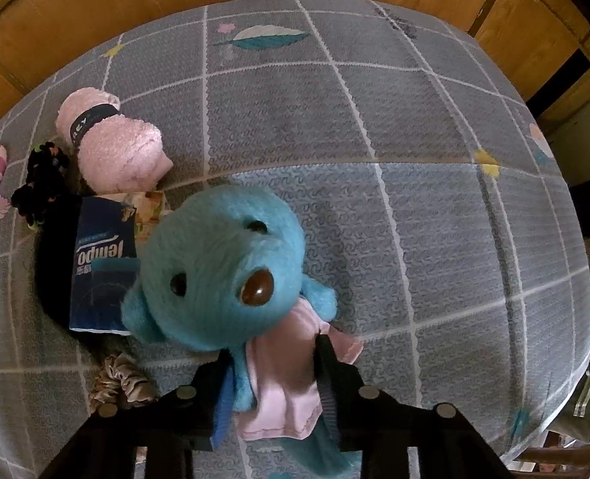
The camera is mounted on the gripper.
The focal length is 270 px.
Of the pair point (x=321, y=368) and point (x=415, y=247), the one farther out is point (x=415, y=247).
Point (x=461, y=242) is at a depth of 150 millimeters.
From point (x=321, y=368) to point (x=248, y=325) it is 33 millimeters.
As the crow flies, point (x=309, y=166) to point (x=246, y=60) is 120 millimeters.
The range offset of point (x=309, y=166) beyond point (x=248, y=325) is 77 millimeters.
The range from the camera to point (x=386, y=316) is 135 millimeters.
